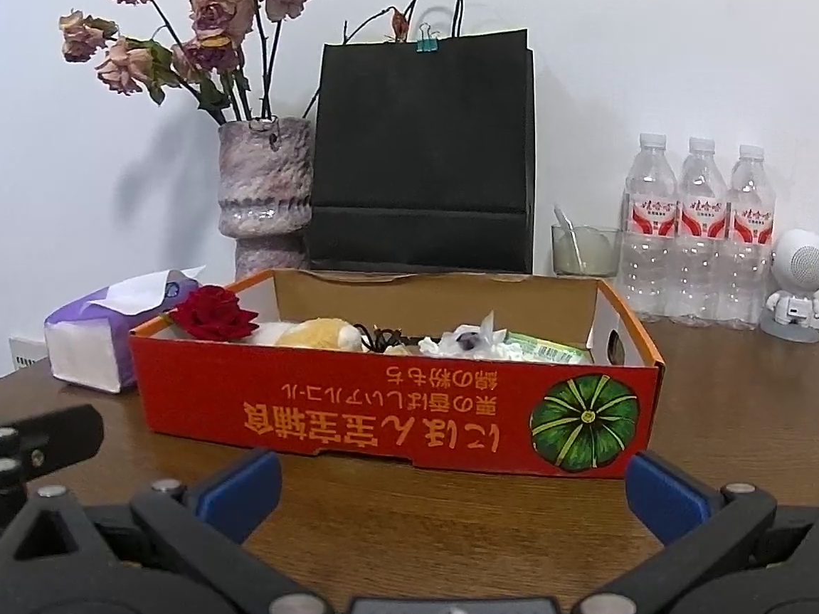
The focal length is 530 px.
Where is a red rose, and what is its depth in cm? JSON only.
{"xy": [213, 314], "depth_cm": 34.0}
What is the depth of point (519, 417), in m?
0.279
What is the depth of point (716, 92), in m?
0.558
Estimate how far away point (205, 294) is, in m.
0.347
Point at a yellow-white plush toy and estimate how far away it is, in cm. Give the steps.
Location: (336, 334)
Edge pixels: (286, 331), (360, 335)
Span in the image = sqrt((360 - 286)**2 + (335 - 331)**2) = 74 px
Physical span ~ 5.2 cm
Depth = focal length * physical span / span in the image = 530 * 5.2 / 74 = 37.2 cm
